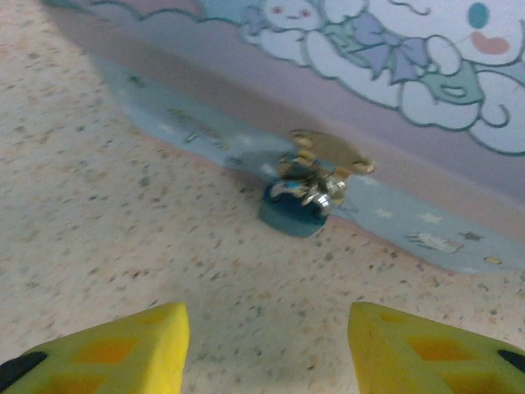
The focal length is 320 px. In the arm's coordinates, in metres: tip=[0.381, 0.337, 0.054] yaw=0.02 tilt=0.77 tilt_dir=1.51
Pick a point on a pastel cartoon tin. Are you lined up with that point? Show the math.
Pastel cartoon tin: pixel (394, 74)
Spot straight below the gripper: (261, 315)
Offset right in the picture ≈ 0.026 m
Offset up in the picture ≈ 0.054 m
Picture right, in the arm's axes = (cos(yaw), sin(yaw)) = (cos(0.02), sin(0.02)) = (1.000, 0.020)
Picture up, in the arm's axes = (-sin(yaw), cos(yaw)) = (-0.020, 1.000)
Move = offset right * picture right + offset up * picture up = 0.026 * (1.000, 0.020) + 0.054 * (-0.020, 1.000) = (0.025, 0.055) m
New position = tip + move = (0.381, 0.337) + (0.025, 0.055) = (0.406, 0.392) m
Distance to move = sqrt(0.025^2 + 0.055^2) = 0.060 m
Lined up (within 0.02 m)? 0.060 >= 0.02, so no
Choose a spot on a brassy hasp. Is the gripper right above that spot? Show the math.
Brassy hasp: pixel (329, 151)
Spot straight below the gripper: (261, 315)
Offset right in the picture ≈ 0.014 m
Offset up in the picture ≈ 0.041 m
Picture right, in the arm's axes = (cos(yaw), sin(yaw)) = (cos(0.02), sin(0.02)) = (1.000, 0.020)
Picture up, in the arm's axes = (-sin(yaw), cos(yaw)) = (-0.020, 1.000)
Move = offset right * picture right + offset up * picture up = 0.014 * (1.000, 0.020) + 0.041 * (-0.020, 1.000) = (0.013, 0.041) m
New position = tip + move = (0.381, 0.337) + (0.013, 0.041) = (0.394, 0.378) m
Distance to move = sqrt(0.013^2 + 0.041^2) = 0.043 m
Lined up (within 0.02 m)? 0.043 >= 0.02, so no
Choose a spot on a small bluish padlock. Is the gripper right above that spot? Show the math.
Small bluish padlock: pixel (295, 213)
Spot straight below the gripper: (261, 315)
Offset right in the picture ≈ 0.011 m
Offset up in the picture ≈ 0.035 m
Picture right, in the arm's axes = (cos(yaw), sin(yaw)) = (cos(0.02), sin(0.02)) = (1.000, 0.020)
Picture up, in the arm's axes = (-sin(yaw), cos(yaw)) = (-0.020, 1.000)
Move = offset right * picture right + offset up * picture up = 0.011 * (1.000, 0.020) + 0.035 * (-0.020, 1.000) = (0.010, 0.035) m
New position = tip + move = (0.381, 0.337) + (0.010, 0.035) = (0.391, 0.372) m
Distance to move = sqrt(0.010^2 + 0.035^2) = 0.036 m
Lined up (within 0.02 m)? 0.036 >= 0.02, so no
